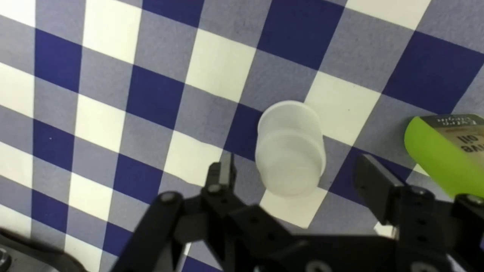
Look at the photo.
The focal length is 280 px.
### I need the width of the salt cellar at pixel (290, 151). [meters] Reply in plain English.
The width of the salt cellar at pixel (290, 151) is 0.037 meters.

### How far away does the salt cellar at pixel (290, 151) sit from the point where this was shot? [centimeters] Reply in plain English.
The salt cellar at pixel (290, 151) lies at roughly 13.9 centimeters from the camera.

